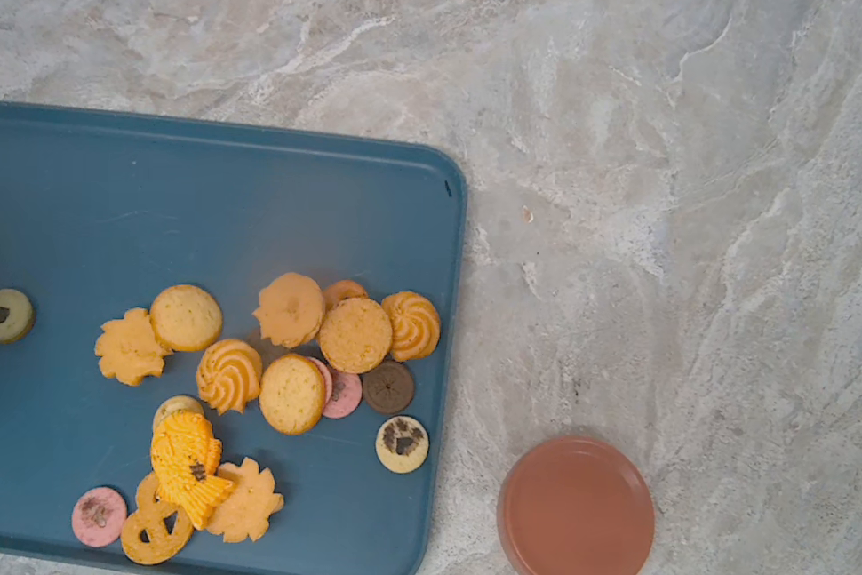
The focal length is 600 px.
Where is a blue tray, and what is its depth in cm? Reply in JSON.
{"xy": [81, 206], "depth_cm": 39.9}
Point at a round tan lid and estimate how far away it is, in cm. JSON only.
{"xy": [572, 499], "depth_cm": 32.6}
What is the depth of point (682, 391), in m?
0.358
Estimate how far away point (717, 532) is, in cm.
33.6
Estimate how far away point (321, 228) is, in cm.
39.0
